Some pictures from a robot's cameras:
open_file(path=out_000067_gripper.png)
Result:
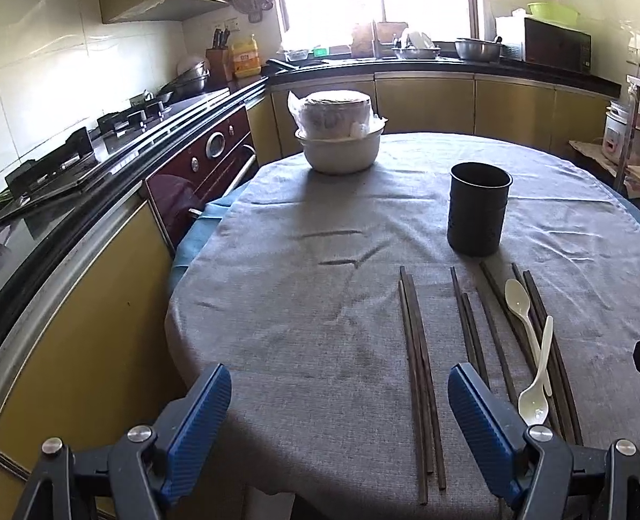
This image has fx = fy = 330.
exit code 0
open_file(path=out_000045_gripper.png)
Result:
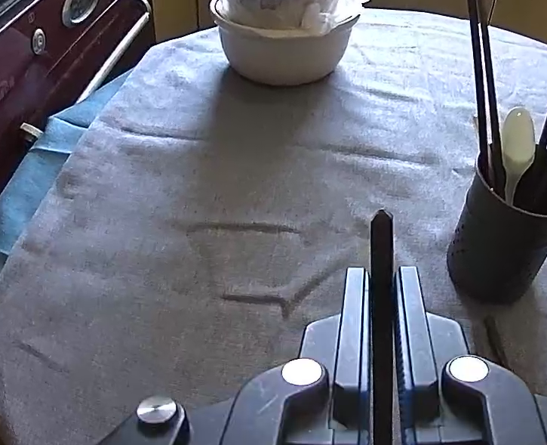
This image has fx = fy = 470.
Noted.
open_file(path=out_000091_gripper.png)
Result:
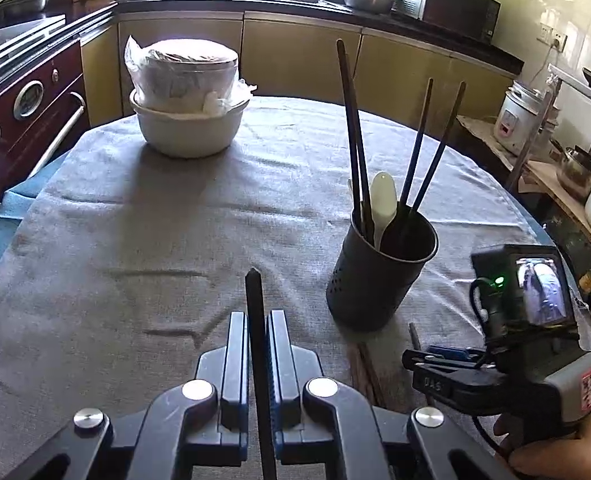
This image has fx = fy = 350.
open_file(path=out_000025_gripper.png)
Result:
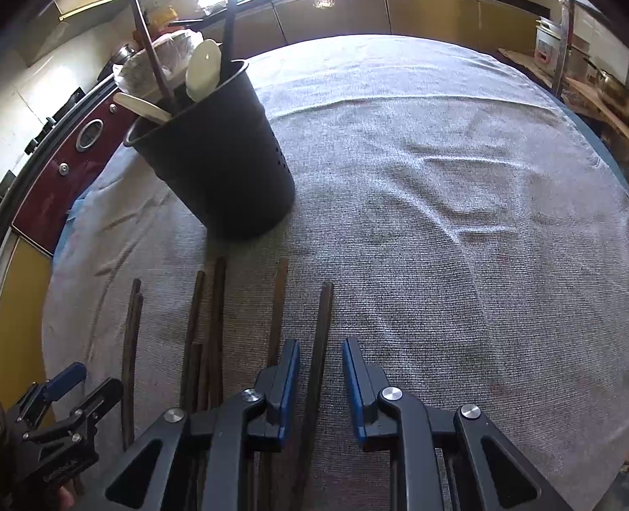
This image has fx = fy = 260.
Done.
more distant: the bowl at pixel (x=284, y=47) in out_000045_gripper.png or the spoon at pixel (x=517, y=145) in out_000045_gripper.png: bowl
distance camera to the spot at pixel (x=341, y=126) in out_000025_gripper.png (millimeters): 220
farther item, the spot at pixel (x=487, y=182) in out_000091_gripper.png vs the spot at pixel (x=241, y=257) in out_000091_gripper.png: spot at pixel (x=487, y=182) in out_000091_gripper.png
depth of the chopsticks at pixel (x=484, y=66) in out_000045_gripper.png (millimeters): 260
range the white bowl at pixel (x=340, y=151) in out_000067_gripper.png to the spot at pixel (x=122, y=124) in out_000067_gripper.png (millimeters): 647
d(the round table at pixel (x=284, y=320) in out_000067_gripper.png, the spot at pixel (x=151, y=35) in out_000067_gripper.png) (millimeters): 1639
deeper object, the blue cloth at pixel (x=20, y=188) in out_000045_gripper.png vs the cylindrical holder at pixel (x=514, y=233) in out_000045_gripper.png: blue cloth
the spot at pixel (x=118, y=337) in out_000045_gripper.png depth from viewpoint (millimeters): 321
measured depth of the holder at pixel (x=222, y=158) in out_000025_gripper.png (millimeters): 121
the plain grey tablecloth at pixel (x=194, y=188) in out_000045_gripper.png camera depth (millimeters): 423
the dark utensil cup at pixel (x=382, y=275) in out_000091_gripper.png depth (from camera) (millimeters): 275
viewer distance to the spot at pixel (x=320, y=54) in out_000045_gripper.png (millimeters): 499
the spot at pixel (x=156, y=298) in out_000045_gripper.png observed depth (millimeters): 345
